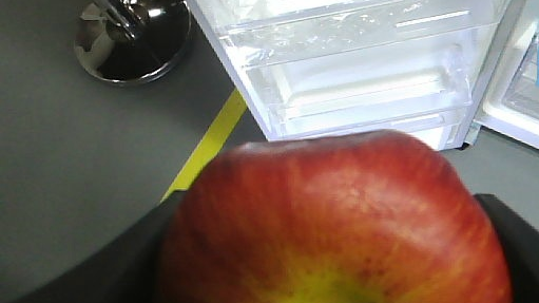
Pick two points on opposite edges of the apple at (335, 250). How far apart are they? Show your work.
Actual span: about 6.0 cm
Opposite edges: (161, 250), (501, 250)
Span in pixels = 501 - 161 = 340 px
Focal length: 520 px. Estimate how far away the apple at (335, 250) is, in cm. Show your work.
Distance = focal length * actual span / span in pixels = 520 * 6.0 / 340 = 9.2 cm
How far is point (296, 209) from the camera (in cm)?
8.6
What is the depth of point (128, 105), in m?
1.278
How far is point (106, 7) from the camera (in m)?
1.202
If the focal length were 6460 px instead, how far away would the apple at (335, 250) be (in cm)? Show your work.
Distance = focal length * actual span / span in pixels = 6460 * 6.0 / 340 = 114.0 cm
